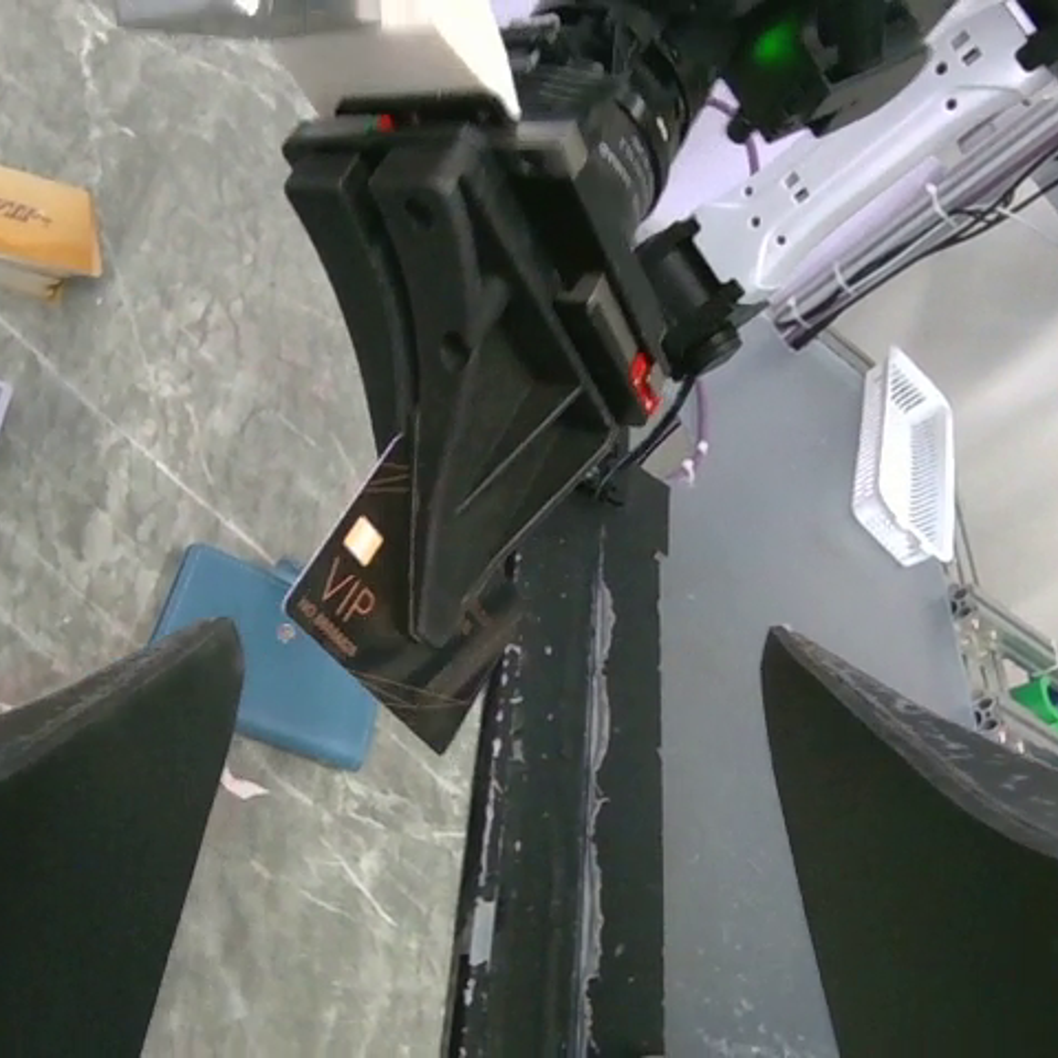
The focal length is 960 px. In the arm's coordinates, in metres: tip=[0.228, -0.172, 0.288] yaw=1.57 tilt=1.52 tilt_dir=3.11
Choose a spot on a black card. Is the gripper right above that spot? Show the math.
Black card: at (349, 600)
Spot straight below the gripper: (59, 956)
Error right in the image ≈ 0.007 m
Error up in the image ≈ 0.050 m
Image right, in the arm's axes = (cos(yaw), sin(yaw)) = (cos(1.57), sin(1.57)) = (0.001, 1.000)
Image up, in the arm's axes = (-sin(yaw), cos(yaw)) = (-1.000, 0.001)
Move = error right × image right + error up × image up = 0.007 × (0.001, 1.000) + 0.050 × (-1.000, 0.001) = (-0.050, 0.007) m
Goal = tip + move = (0.228, -0.172) + (-0.050, 0.007) = (0.178, -0.165) m
Length of the move = √((-0.050)² + 0.007²) = 0.050 m
Lined up (within 0.02 m)? 0.050 ≥ 0.02, so no
